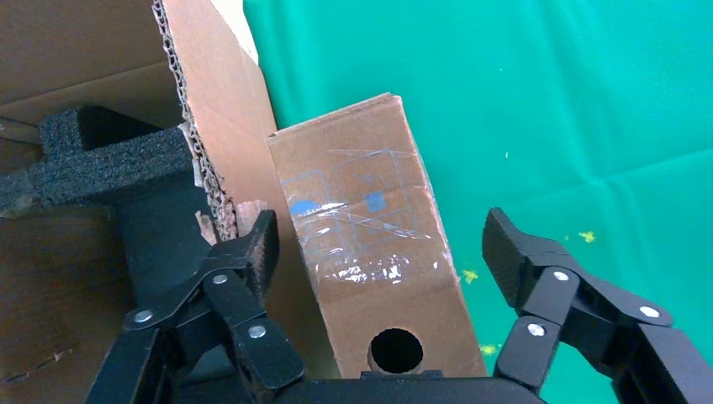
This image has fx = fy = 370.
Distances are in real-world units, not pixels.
Straight-line distance, point x=409, y=93 to point x=433, y=154: 0.060 m.
The distance from the camera to point x=433, y=154 comes out to 0.334 m.
The depth at point x=409, y=93 is 0.333 m.
